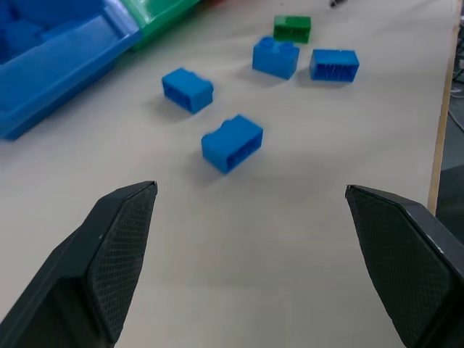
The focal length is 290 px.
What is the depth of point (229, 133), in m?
0.166
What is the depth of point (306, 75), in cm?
22.1
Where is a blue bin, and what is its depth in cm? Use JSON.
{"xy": [60, 45], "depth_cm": 17.6}
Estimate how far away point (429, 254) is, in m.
0.062
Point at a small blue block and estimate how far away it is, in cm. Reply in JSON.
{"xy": [226, 146], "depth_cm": 16.0}
